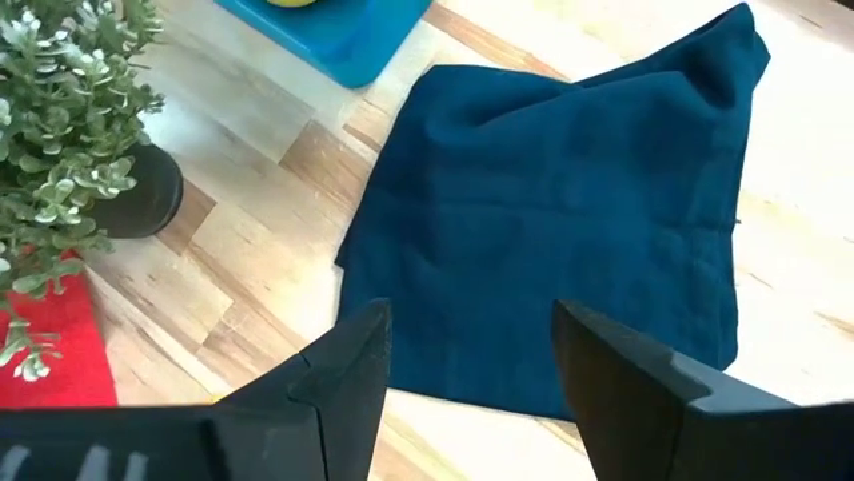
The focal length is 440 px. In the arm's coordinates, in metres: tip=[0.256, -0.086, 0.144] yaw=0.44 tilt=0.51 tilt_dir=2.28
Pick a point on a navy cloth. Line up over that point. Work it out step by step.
Navy cloth: pixel (553, 191)
Where the gripper would land: (492, 307)
Offset right in the image ≈ 0.036 m
Offset up in the image ≈ 0.066 m
Image right, in the arm's axes = (cos(yaw), sin(yaw)) = (cos(0.44), sin(0.44)) = (0.905, 0.426)
Image up, in the arm's axes = (-sin(yaw), cos(yaw)) = (-0.426, 0.905)
Move = offset right * image right + offset up * image up = 0.036 * (0.905, 0.426) + 0.066 * (-0.426, 0.905) = (0.004, 0.075) m
New position = tip + move = (0.256, -0.086) + (0.004, 0.075) = (0.260, -0.011) m
Distance to move = sqrt(0.004^2 + 0.075^2) = 0.075 m
Lined up to begin with (within 0.02 m)? 0.075 >= 0.02, so no
